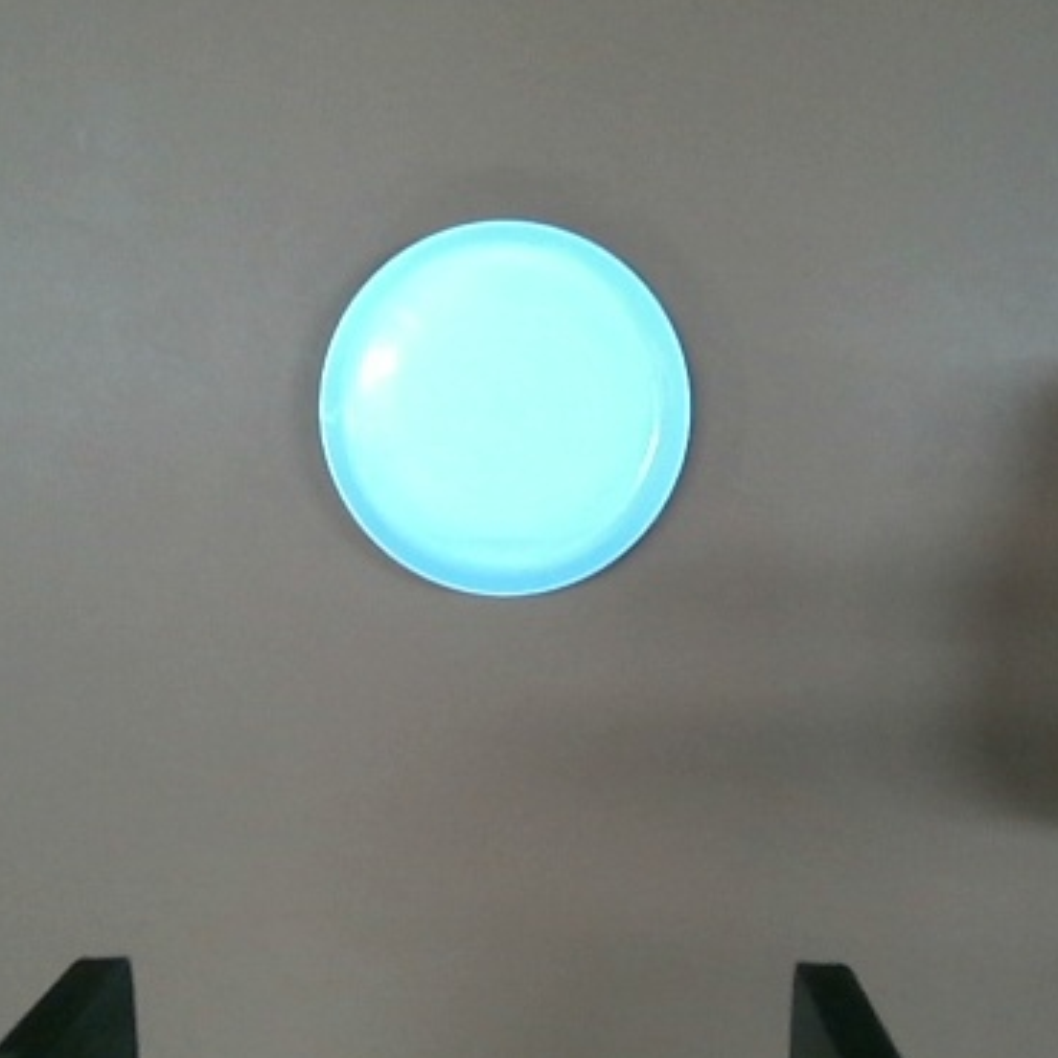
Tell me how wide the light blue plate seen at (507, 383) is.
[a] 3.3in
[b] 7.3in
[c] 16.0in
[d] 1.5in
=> b
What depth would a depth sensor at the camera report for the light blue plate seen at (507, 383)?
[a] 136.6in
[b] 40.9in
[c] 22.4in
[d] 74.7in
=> c
